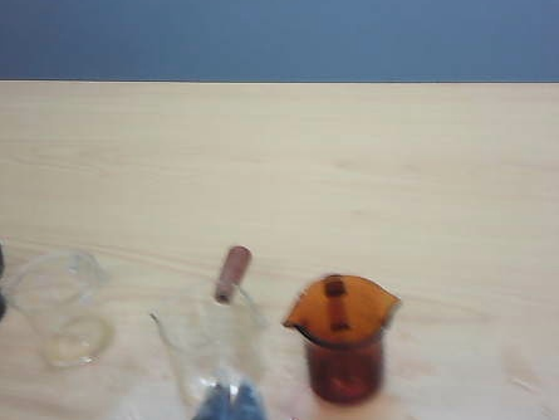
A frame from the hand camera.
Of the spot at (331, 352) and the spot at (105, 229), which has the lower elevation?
the spot at (105, 229)

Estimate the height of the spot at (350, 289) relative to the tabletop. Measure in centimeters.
5.3 centimeters

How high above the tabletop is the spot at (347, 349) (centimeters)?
5.7 centimeters

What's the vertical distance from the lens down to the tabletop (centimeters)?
32.2 centimeters

